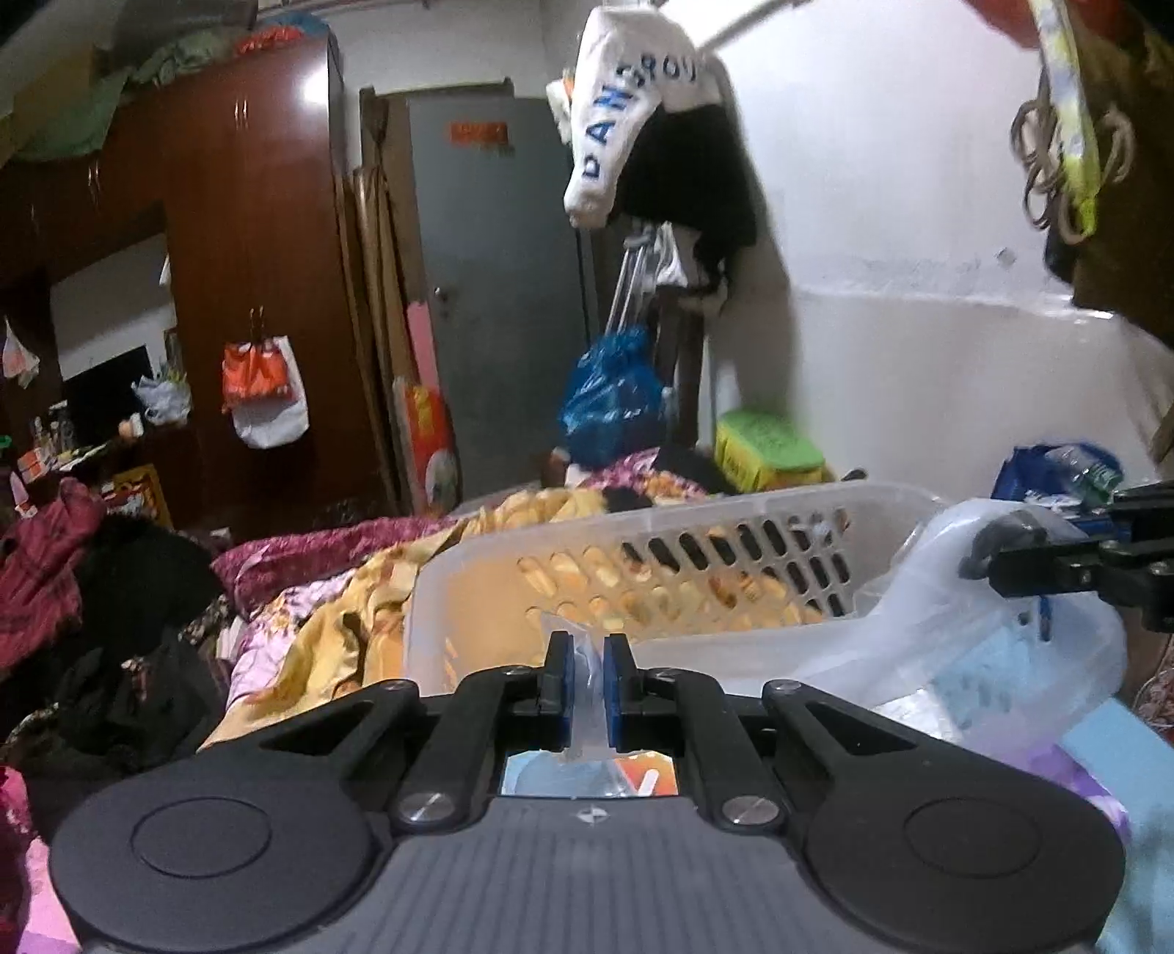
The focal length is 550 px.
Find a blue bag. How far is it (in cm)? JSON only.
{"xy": [613, 409], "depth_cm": 148.7}
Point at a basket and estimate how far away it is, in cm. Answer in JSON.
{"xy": [784, 564], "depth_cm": 27.5}
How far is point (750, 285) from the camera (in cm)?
123.2
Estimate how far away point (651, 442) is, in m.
1.508
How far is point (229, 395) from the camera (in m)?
1.799
